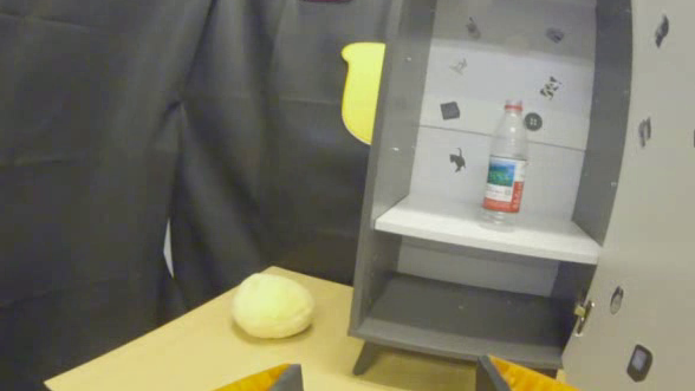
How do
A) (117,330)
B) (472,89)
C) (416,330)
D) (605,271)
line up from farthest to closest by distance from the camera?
(117,330), (472,89), (416,330), (605,271)

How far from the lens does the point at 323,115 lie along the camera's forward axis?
3.431ft

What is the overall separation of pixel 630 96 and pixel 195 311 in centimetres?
101.5

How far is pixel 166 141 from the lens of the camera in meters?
1.10

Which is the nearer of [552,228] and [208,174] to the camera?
[552,228]

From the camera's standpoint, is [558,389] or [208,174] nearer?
[558,389]

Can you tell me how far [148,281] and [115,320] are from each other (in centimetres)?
19.6

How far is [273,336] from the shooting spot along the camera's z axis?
2.469ft

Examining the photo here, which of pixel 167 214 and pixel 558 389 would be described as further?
pixel 167 214

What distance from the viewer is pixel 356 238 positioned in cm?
108.0

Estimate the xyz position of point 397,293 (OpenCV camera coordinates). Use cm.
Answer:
(9.9, 22.9, 74.2)

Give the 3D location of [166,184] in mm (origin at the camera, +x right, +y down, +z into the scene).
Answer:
(-591, -34, 1124)

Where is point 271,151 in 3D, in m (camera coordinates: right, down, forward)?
(-0.230, -0.146, 1.106)

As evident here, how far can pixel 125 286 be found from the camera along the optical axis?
101.4 cm

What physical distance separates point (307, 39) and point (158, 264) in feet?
3.08

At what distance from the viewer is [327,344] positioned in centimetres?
76.9

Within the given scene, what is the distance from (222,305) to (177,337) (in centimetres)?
18.7

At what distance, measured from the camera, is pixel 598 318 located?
0.41 m

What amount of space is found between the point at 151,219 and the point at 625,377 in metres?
1.23

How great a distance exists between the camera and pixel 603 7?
21.64 inches

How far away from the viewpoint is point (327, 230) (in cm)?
109.9

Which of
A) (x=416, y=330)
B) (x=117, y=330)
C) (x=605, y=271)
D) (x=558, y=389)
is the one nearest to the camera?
(x=558, y=389)

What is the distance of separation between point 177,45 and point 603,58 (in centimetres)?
119.2
